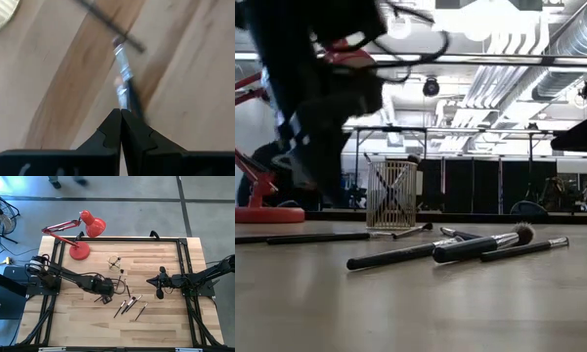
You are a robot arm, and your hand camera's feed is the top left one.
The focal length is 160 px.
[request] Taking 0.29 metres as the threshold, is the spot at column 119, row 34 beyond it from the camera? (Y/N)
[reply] N.
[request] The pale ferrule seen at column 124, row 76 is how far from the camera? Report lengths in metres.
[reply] 0.140 metres.
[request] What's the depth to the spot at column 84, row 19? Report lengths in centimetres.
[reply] 14.4 centimetres.
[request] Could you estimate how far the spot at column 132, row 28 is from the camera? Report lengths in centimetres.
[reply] 14.3 centimetres.
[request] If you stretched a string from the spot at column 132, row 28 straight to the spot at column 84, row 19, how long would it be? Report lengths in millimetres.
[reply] 43 millimetres.
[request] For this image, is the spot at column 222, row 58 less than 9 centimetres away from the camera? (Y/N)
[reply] N.
